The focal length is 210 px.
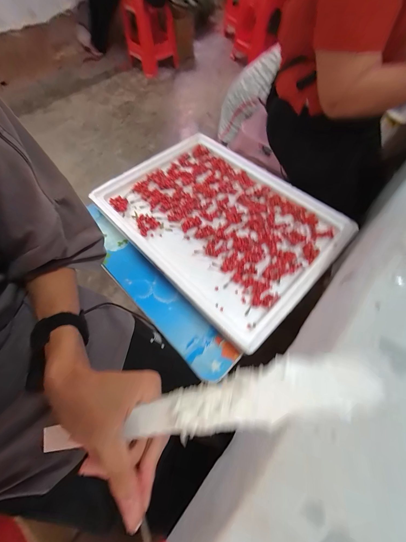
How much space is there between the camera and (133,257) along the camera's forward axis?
0.572m

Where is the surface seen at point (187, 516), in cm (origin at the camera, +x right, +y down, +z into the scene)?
(-2.2, 34.1, 30.1)

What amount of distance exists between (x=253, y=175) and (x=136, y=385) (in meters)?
0.667

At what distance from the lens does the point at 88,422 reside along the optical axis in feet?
0.594

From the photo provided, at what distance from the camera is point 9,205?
20.7 cm

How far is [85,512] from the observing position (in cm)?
29.7

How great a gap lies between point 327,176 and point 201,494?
3.494 feet

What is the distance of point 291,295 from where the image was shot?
1.549 ft

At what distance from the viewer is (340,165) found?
2.684 ft

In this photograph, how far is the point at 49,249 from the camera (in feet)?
0.858

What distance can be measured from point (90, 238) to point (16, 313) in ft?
0.508

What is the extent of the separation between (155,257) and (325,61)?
61.4 cm

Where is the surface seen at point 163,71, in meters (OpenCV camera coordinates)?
(-0.382, -1.957, 2.076)

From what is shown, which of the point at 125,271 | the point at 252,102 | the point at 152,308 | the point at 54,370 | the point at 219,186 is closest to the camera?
the point at 54,370

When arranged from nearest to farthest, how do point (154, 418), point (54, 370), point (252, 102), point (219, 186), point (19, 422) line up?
point (154, 418) < point (54, 370) < point (19, 422) < point (219, 186) < point (252, 102)

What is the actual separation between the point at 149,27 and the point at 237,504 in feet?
9.018

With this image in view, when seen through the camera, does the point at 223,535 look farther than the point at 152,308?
No

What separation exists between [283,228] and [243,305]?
257 millimetres

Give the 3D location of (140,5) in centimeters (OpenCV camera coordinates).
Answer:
(-50.1, -211.9, 168.4)

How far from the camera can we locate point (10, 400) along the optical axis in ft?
0.946

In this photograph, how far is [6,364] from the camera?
29.8 centimetres

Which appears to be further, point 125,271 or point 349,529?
point 125,271
